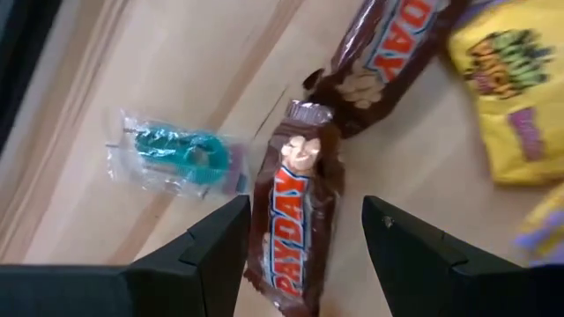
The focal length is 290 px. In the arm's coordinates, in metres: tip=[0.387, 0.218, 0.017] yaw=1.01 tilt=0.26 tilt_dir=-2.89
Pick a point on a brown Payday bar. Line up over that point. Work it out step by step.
Brown Payday bar: pixel (295, 220)
Where the gripper would land: (310, 210)
Gap right in the image ~ -0.004 m
Gap up in the image ~ 0.000 m
Image right, in the arm's axes = (cos(yaw), sin(yaw)) = (cos(1.01), sin(1.01)) = (0.532, 0.847)
Image up, in the arm's axes = (-sin(yaw), cos(yaw)) = (-0.847, 0.532)
Move = gap right * image right + gap up * image up = -0.004 * (0.532, 0.847) + 0.000 * (-0.847, 0.532) = (-0.002, -0.003) m
New position = tip + move = (0.387, 0.218) + (-0.002, -0.003) = (0.385, 0.215) m
Length of the move = sqrt((-0.002)**2 + (-0.003)**2) = 0.004 m
Lined up before the move (within 0.02 m)? 0.004 < 0.02, so yes
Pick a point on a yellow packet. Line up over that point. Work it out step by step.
Yellow packet: pixel (515, 88)
Where the gripper would land: (310, 210)
Gap right in the image ~ 0.067 m
Gap up in the image ~ 0.044 m
Image right, in the arm's axes = (cos(yaw), sin(yaw)) = (cos(1.01), sin(1.01)) = (0.532, 0.847)
Image up, in the arm's axes = (-sin(yaw), cos(yaw)) = (-0.847, 0.532)
Move = gap right * image right + gap up * image up = 0.067 * (0.532, 0.847) + 0.044 * (-0.847, 0.532) = (-0.002, 0.080) m
New position = tip + move = (0.387, 0.218) + (-0.002, 0.080) = (0.385, 0.298) m
Length of the move = sqrt((-0.002)**2 + 0.080**2) = 0.080 m
Lined up before the move (within 0.02 m)? 0.080 >= 0.02, so no
